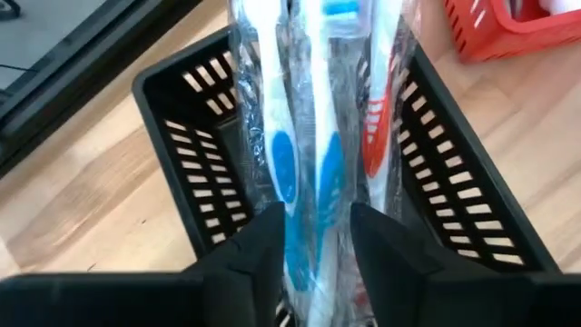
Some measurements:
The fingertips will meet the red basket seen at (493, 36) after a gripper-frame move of seventy-five millimetres to the right, sixty-five millimetres up and thirty-nine millimetres forward.
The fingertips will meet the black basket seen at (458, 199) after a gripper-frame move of fifty-nine millimetres to the right, one millimetre up and thirteen millimetres forward.
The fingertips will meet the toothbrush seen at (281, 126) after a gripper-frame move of fourteen millimetres to the left, thirty-four millimetres up and zero millimetres back.
